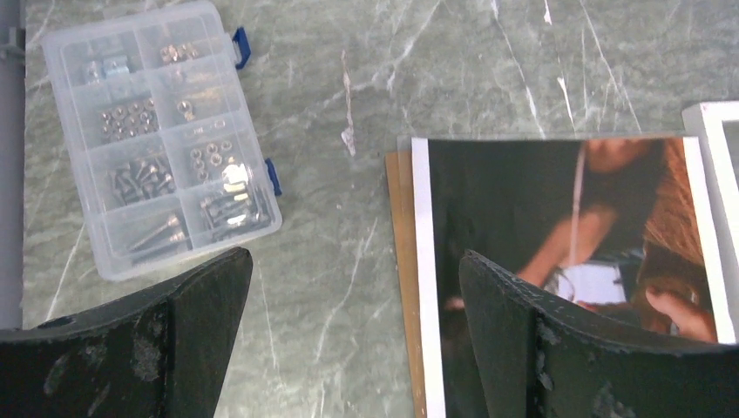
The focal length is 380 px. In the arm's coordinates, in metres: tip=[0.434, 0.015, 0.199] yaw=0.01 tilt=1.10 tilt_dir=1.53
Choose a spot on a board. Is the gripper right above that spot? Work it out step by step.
Board: at (403, 245)
Where the gripper would land: (338, 275)
Gap right in the image ~ 0.056 m
Gap up in the image ~ 0.027 m
Image right, in the arm's axes = (cos(yaw), sin(yaw)) = (cos(0.01), sin(0.01)) = (1.000, 0.010)
Image up, in the arm's axes = (-sin(yaw), cos(yaw)) = (-0.010, 1.000)
Move = gap right * image right + gap up * image up = 0.056 * (1.000, 0.010) + 0.027 * (-0.010, 1.000) = (0.056, 0.028) m
New position = tip + move = (0.434, 0.015) + (0.056, 0.028) = (0.490, 0.043) m
Length of the move = sqrt(0.056**2 + 0.028**2) = 0.063 m
Lined up (within 0.02 m)? 0.063 >= 0.02, so no
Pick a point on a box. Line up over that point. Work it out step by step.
Box: at (160, 134)
Where the gripper would land: (338, 275)
Gap right in the image ~ -0.142 m
Gap up in the image ~ 0.102 m
Image right, in the arm's axes = (cos(yaw), sin(yaw)) = (cos(0.01), sin(0.01)) = (1.000, 0.010)
Image up, in the arm's axes = (-sin(yaw), cos(yaw)) = (-0.010, 1.000)
Move = gap right * image right + gap up * image up = -0.142 * (1.000, 0.010) + 0.102 * (-0.010, 1.000) = (-0.143, 0.101) m
New position = tip + move = (0.434, 0.015) + (-0.143, 0.101) = (0.291, 0.116) m
Length of the move = sqrt((-0.143)**2 + 0.101**2) = 0.175 m
Lined up to begin with (within 0.02 m)? 0.175 >= 0.02, so no
